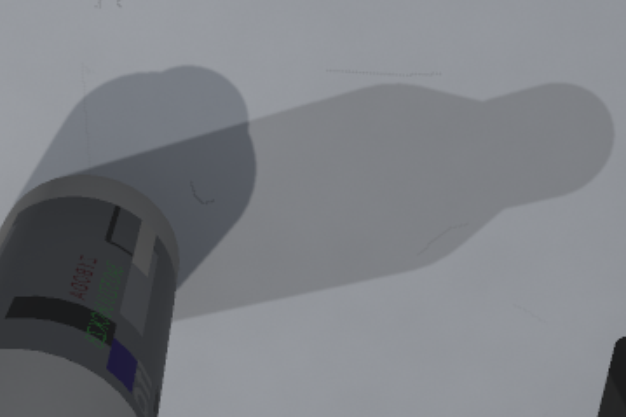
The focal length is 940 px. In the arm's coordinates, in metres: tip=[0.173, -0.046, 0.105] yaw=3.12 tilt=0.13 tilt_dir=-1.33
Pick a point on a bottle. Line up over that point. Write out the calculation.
Bottle: at (72, 358)
Spot straight below the gripper: (272, 81)
Offset right in the image: about -0.041 m
Offset up in the image: about -0.031 m
Image right, in the arm's axes = (cos(yaw), sin(yaw)) = (cos(3.12), sin(3.12)) = (-1.000, 0.022)
Image up, in the arm's axes = (-sin(yaw), cos(yaw)) = (-0.022, -1.000)
Move = offset right * image right + offset up * image up = -0.041 * (-1.000, 0.022) + (-0.031) * (-0.022, -1.000) = (0.042, 0.030) m
Goal = tip + move = (0.173, -0.046) + (0.042, 0.030) = (0.215, -0.016) m
Distance to move = sqrt(0.042^2 + 0.030^2) = 0.052 m
Lined up already (within 0.02 m)? 0.052 >= 0.02, so no
